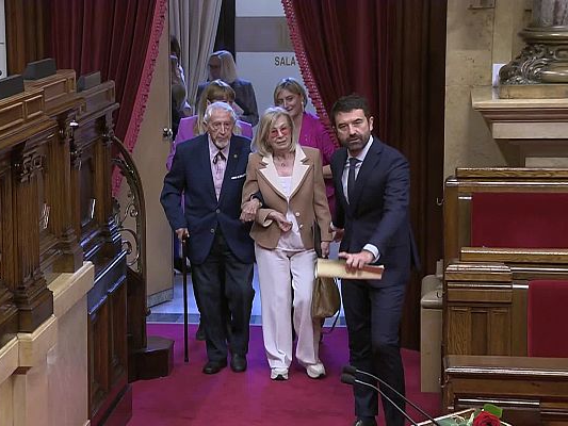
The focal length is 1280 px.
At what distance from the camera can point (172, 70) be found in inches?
337

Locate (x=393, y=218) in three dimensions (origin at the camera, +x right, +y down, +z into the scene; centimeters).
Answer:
(44, 2, 515)

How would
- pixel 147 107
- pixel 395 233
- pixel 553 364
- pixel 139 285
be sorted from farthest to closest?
1. pixel 147 107
2. pixel 139 285
3. pixel 395 233
4. pixel 553 364

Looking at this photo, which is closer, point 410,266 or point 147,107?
point 410,266

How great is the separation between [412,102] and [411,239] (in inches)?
71.0

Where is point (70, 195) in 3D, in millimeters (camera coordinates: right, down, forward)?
(-806, -67, 4815)

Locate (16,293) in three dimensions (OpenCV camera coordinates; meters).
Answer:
(-0.85, 0.26, 4.06)

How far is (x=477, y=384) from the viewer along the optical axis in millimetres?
3638

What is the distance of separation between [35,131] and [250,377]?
2756mm

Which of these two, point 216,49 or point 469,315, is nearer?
point 469,315

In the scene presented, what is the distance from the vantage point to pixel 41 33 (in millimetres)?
7448

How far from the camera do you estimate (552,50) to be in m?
6.19

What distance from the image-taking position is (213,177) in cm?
648

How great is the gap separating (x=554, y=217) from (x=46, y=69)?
7.35 feet

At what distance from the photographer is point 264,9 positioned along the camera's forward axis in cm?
1046

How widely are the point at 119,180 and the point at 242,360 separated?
1.55 meters

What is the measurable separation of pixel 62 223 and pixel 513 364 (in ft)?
6.02

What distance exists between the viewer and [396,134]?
279 inches

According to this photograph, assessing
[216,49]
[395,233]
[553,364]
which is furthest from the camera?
[216,49]

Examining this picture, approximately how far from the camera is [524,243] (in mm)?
5484

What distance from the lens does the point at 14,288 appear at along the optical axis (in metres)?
4.06

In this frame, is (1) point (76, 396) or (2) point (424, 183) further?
(2) point (424, 183)

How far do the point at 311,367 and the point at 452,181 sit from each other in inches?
55.8
